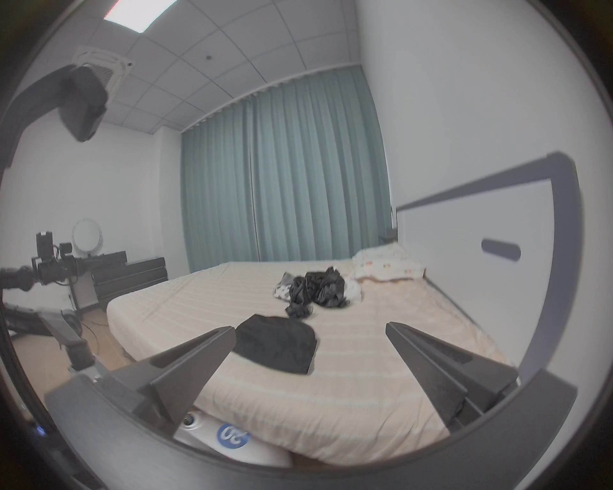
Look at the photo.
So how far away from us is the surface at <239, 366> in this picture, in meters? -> 0.33 m
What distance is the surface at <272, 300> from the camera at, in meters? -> 0.77 m
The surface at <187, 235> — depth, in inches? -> 95 in
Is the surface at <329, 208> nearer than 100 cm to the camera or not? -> no
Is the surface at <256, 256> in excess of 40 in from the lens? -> yes
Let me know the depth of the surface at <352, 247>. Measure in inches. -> 72 in
